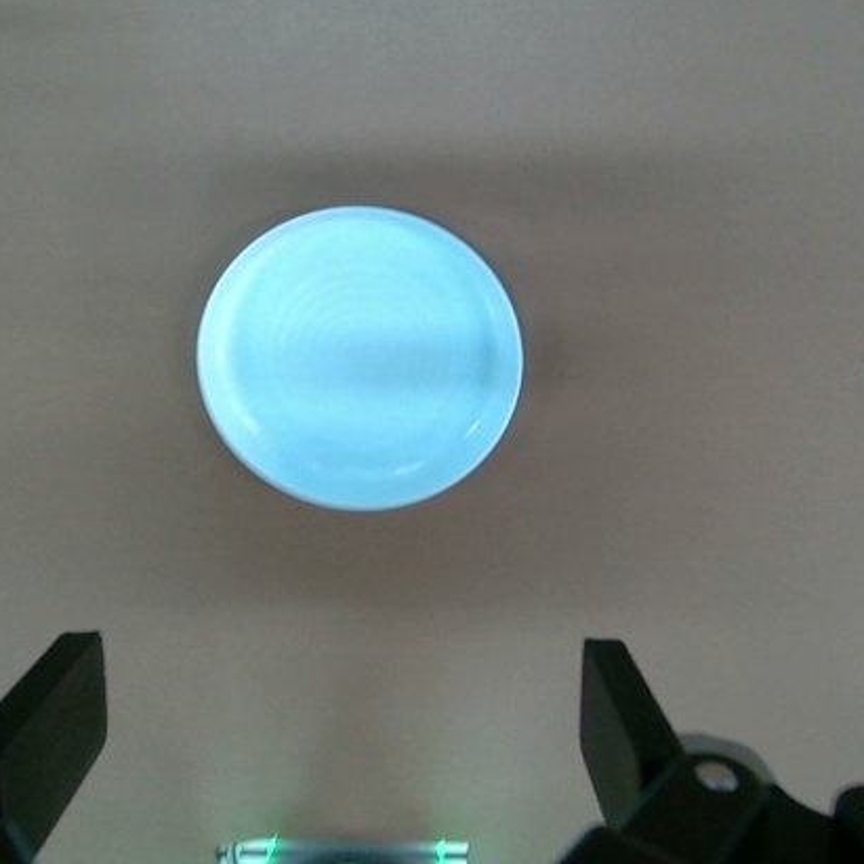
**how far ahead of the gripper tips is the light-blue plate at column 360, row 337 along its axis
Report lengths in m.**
It's 0.324 meters.

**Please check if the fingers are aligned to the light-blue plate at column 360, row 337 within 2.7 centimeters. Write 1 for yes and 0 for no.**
0

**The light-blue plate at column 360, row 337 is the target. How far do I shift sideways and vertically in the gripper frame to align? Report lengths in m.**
Move the gripper 0.012 meters to the left and 0.037 meters up.

